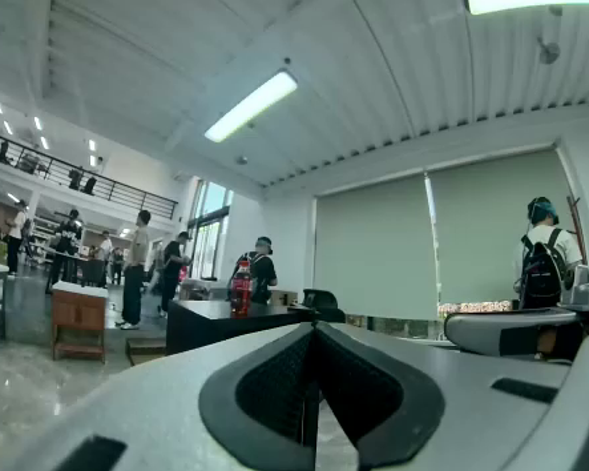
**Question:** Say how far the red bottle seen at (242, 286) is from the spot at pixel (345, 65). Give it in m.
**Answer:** 1.87 m.

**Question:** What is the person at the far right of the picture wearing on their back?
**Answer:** It is a black backpack.

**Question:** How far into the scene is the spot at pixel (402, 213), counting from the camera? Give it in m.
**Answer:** 2.37 m.

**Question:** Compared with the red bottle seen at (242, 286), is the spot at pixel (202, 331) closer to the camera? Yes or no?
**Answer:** Yes.

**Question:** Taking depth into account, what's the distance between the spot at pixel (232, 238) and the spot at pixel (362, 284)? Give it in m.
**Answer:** 2.72 m.

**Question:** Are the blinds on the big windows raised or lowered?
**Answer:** The blinds are lowered, covering most of the windows.

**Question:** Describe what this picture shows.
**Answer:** A wide, tilted view of a bright, high-ceilinged indoor space shows several people standing around, a dark table, a small wooden cabinet, an upper level with a railing, and a grey and black gripper in the foreground.

